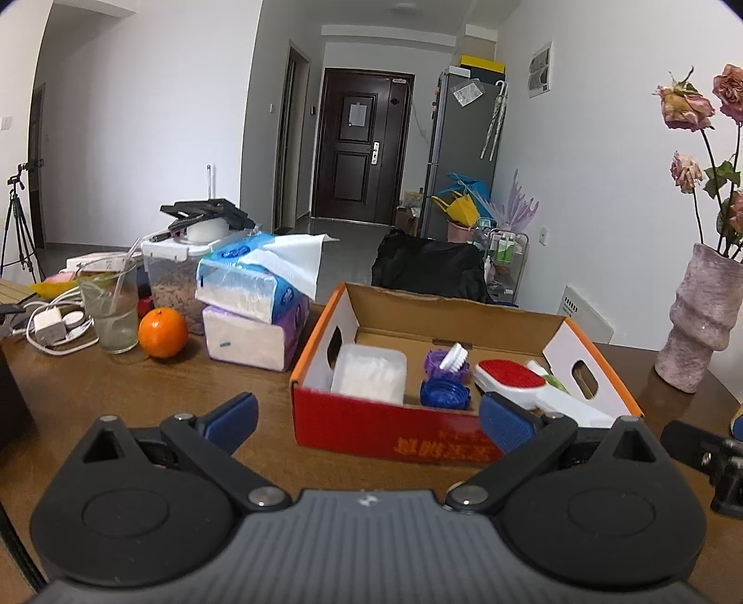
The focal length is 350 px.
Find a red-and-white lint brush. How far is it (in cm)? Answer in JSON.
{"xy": [519, 383], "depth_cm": 30.0}
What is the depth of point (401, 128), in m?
4.100
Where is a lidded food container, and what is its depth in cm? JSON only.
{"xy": [171, 269], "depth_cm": 38.6}
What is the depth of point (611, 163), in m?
1.024
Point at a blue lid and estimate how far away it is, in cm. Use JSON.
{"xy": [444, 394], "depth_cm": 34.5}
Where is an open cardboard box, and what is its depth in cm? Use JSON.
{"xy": [437, 435], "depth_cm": 26.2}
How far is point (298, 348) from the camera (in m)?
0.431
